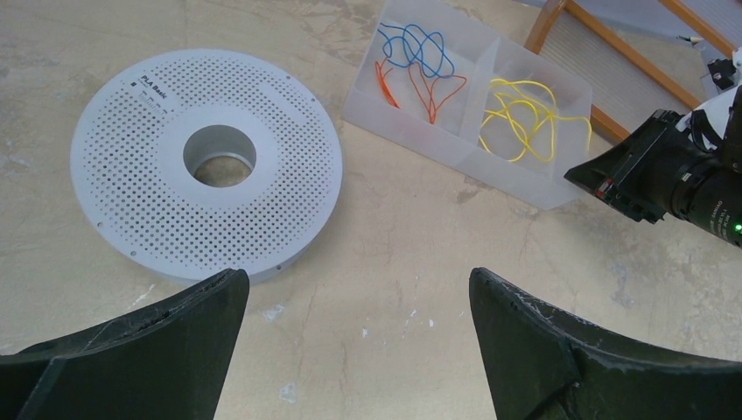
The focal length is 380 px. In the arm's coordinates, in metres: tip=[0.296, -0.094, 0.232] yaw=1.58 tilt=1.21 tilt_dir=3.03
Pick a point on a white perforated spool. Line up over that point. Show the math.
White perforated spool: at (192, 227)
Where the gripper would land: (292, 319)
Error right in the picture ~ -0.085 m
Error up in the picture ~ 0.058 m
Picture right, in the arm's axes = (cos(yaw), sin(yaw)) = (cos(1.58), sin(1.58)) = (-0.009, 1.000)
Picture up, in the arm's axes = (-sin(yaw), cos(yaw)) = (-1.000, -0.009)
Move = error right * picture right + error up * picture up = -0.085 * (-0.009, 1.000) + 0.058 * (-1.000, -0.009) = (-0.057, -0.086) m
Target = tip + move = (0.296, -0.094) + (-0.057, -0.086) = (0.239, -0.180) m
Distance to move = sqrt((-0.057)**2 + (-0.086)**2) = 0.103 m
Lined up before moving (within 0.02 m)? 0.103 >= 0.02, so no
